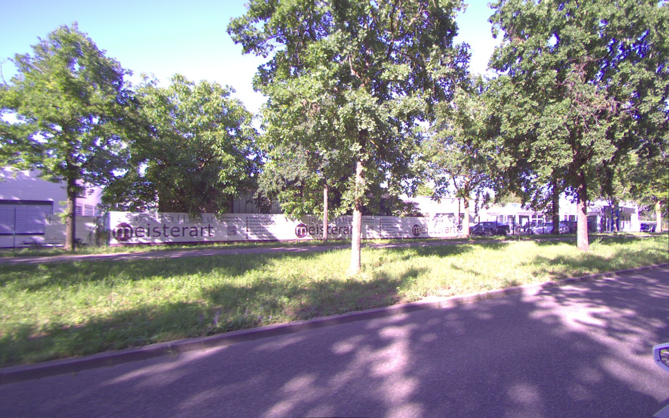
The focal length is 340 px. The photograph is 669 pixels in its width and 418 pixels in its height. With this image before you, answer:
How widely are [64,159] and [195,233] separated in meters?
6.90

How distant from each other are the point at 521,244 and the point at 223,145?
55.4ft

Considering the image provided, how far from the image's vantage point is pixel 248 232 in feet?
68.3

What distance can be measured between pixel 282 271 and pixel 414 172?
14.1 feet

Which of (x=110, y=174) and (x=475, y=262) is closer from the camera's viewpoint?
(x=475, y=262)

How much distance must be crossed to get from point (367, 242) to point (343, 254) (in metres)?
3.81

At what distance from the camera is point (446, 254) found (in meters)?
12.7

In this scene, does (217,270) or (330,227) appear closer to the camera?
(217,270)

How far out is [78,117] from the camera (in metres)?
13.2

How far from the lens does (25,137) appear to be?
14859 millimetres

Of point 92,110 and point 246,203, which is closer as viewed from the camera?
point 92,110

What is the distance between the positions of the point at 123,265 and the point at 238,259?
296 centimetres

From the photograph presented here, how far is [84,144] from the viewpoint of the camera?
45.2 feet

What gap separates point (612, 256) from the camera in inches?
438

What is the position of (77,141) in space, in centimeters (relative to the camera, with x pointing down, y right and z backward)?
(-274, -1053, -1395)

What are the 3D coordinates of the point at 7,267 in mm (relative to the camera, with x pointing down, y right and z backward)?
(1344, -8286, -8620)

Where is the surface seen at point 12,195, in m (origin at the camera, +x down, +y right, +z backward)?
(-0.85, -18.38, -19.44)

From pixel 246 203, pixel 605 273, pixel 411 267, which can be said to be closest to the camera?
pixel 411 267

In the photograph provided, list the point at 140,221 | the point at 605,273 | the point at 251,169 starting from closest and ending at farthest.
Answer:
the point at 605,273, the point at 140,221, the point at 251,169

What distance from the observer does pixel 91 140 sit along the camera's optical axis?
1387 centimetres

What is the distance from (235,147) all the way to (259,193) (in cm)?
335

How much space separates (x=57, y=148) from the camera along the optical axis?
13.4 metres

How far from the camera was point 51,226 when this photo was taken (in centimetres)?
1760
